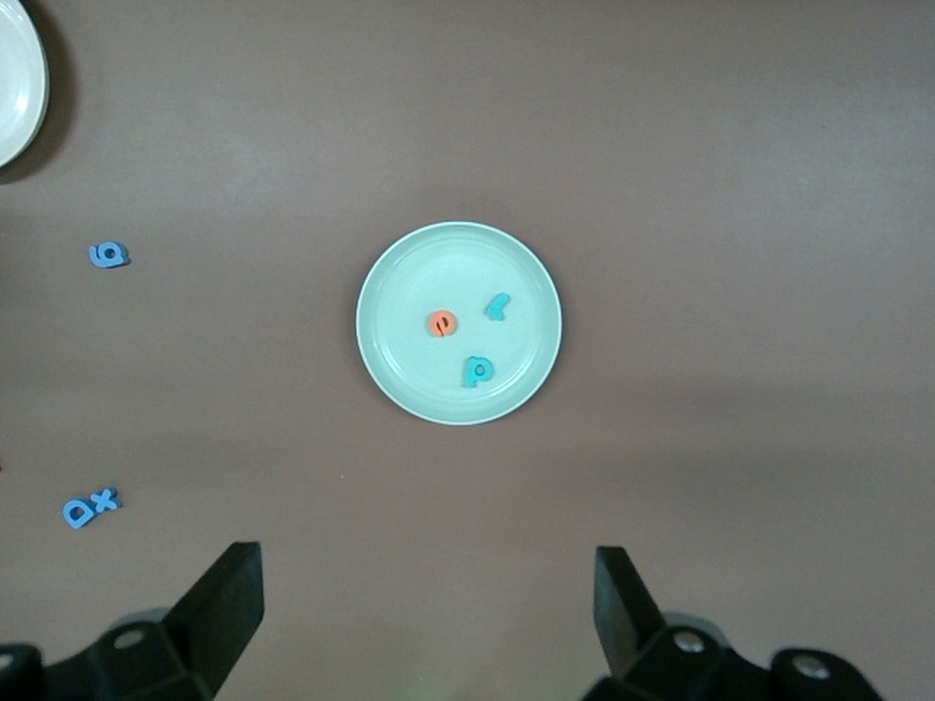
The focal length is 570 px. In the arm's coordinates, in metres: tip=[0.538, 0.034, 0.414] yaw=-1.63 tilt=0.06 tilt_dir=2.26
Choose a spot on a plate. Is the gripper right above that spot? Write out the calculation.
Plate: at (459, 310)
Going straight down, the gripper lands at: (474, 348)
Offset right in the image ≈ -0.014 m
Offset up in the image ≈ 0.038 m
Image right, in the arm's axes = (cos(yaw), sin(yaw)) = (cos(-1.63), sin(-1.63)) = (-0.059, -0.998)
Image up, in the arm's axes = (-sin(yaw), cos(yaw)) = (0.998, -0.059)
Move = offset right × image right + offset up × image up = -0.014 × (-0.059, -0.998) + 0.038 × (0.998, -0.059) = (0.039, 0.012) m
Target = tip + move = (0.538, 0.034) + (0.039, 0.012) = (0.577, 0.046) m
Distance to move = √(0.039² + 0.012²) = 0.041 m
Lined up (within 0.02 m)? 0.041 ≥ 0.02, so no
